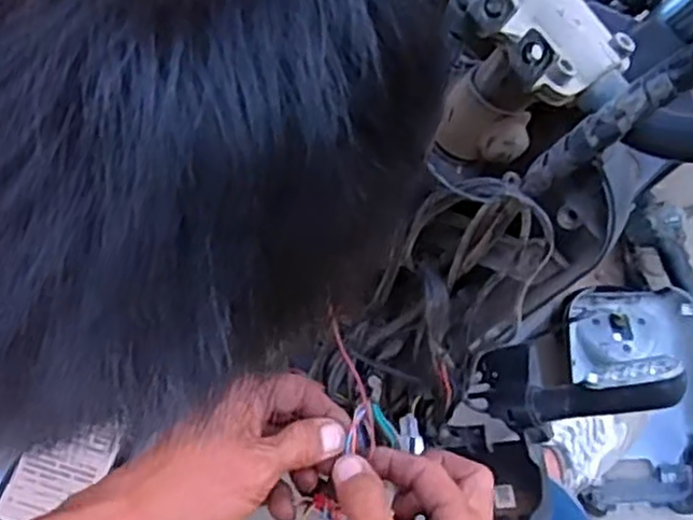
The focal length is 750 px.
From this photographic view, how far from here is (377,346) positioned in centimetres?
46.7

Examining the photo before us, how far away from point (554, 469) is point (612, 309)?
0.325 meters

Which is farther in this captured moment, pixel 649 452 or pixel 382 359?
pixel 649 452

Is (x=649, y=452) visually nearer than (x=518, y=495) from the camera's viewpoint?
No

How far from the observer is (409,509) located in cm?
44.4

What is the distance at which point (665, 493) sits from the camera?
1003mm

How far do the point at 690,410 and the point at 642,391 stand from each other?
0.640m

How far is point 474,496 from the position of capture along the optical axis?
17.00 inches

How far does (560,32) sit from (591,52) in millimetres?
15

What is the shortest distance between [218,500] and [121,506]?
1.81 inches

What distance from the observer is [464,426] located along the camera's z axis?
520 mm

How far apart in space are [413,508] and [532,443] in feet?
0.313

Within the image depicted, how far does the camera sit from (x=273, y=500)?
0.428 metres

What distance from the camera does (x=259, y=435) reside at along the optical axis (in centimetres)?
40.9

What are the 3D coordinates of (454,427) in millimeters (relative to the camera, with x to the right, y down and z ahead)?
(74, 116, 520)

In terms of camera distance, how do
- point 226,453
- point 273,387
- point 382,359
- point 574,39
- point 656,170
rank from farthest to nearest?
point 656,170
point 382,359
point 273,387
point 226,453
point 574,39

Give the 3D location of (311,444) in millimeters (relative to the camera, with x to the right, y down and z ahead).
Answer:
(-19, 101, 417)

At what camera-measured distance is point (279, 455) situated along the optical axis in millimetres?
395

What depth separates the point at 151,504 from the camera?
0.363 metres

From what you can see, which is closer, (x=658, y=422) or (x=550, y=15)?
(x=550, y=15)

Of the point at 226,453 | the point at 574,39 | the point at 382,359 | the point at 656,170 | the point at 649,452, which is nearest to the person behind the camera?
the point at 574,39

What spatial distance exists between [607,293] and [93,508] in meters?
0.852

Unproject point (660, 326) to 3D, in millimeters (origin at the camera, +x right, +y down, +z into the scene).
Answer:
(425, 90, 1018)
